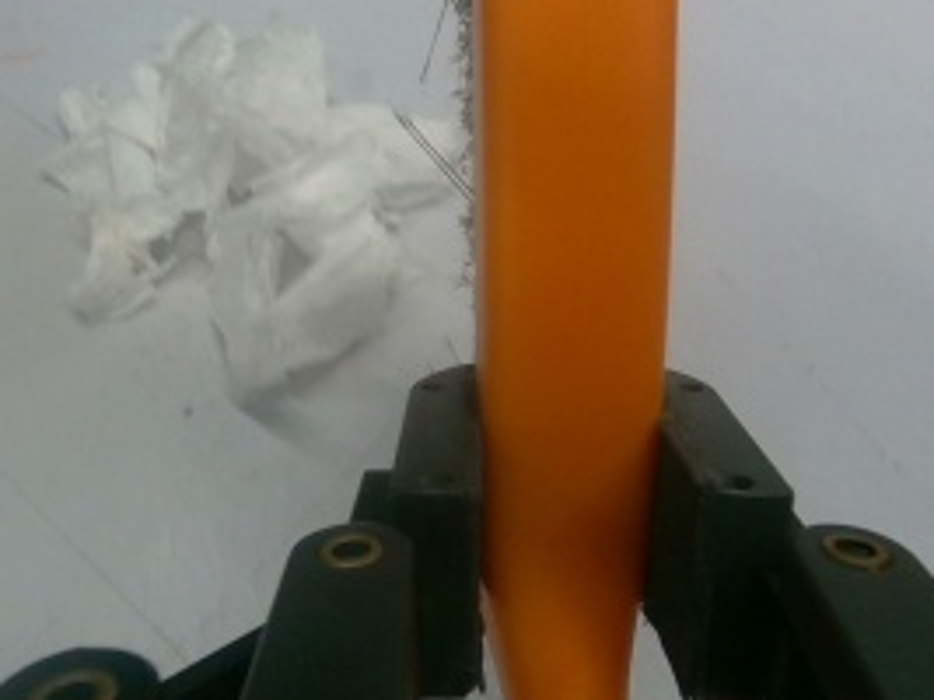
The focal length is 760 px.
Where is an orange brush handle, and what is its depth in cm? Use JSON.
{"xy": [575, 61], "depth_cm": 8.0}
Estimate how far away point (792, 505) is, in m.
0.07
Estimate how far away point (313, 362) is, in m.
0.22
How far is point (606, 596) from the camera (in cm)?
9.2
